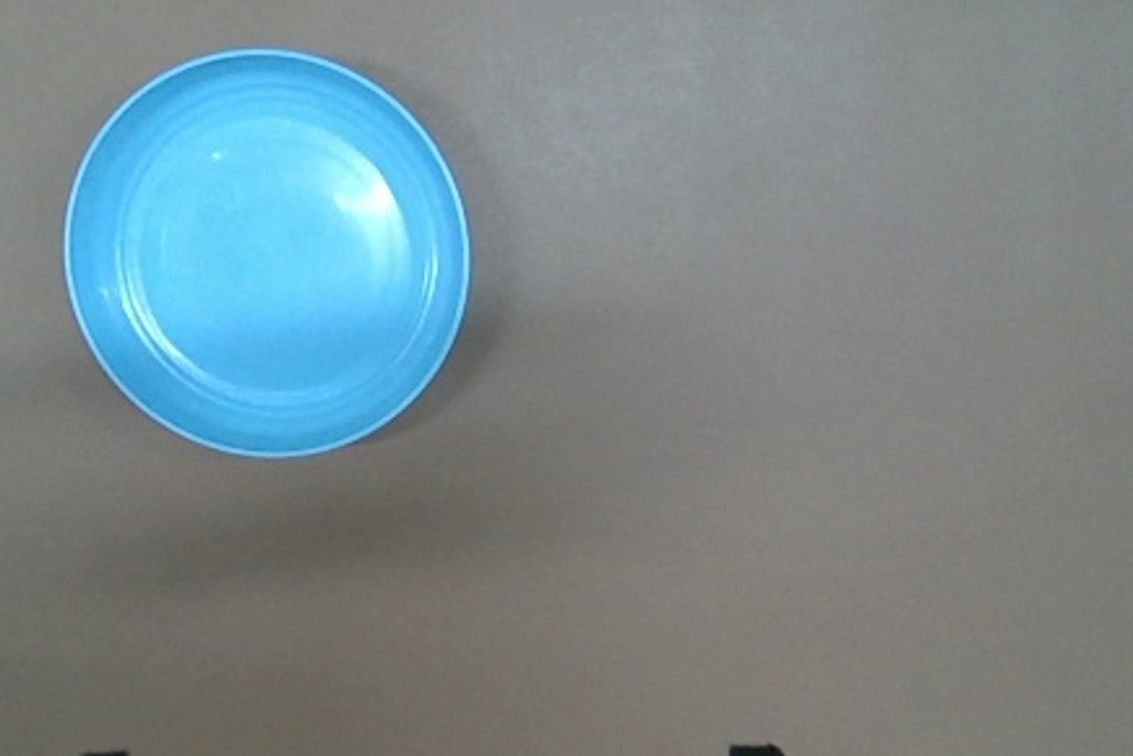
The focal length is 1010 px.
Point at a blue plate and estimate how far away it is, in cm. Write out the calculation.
Position in the image: (272, 254)
Endpoints: (66, 254), (467, 254)
Span in pixels = 467 − 66 = 401 px
Physical span ≈ 19.6 cm
Distance = focal length × physical span ÷ span in pixels = 1010 × 19.6 ÷ 401 = 49.4 cm
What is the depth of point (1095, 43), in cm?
49.4
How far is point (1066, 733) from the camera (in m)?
0.557
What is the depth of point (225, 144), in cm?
49.9
